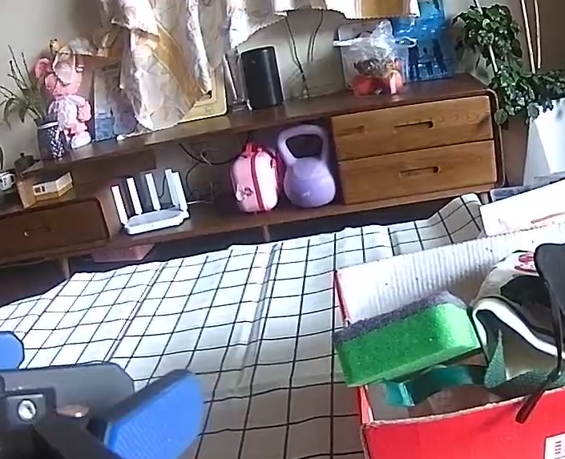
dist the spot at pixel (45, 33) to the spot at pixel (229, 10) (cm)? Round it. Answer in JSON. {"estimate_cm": 79}
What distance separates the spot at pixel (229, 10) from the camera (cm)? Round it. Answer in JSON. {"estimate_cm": 184}
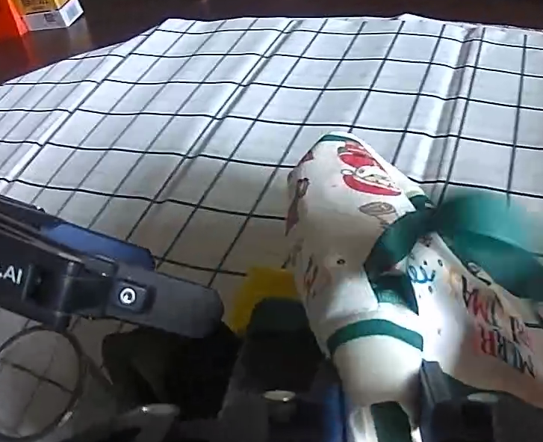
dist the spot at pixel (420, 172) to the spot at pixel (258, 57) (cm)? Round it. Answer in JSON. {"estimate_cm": 21}
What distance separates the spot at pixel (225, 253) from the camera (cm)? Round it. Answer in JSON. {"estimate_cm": 32}
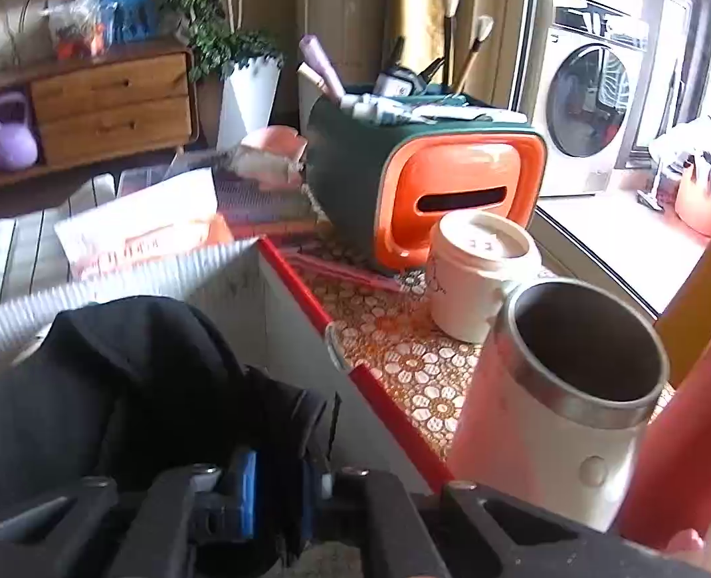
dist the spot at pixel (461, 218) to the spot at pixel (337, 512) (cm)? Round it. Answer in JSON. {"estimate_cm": 30}
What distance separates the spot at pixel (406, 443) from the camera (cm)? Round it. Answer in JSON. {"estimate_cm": 18}
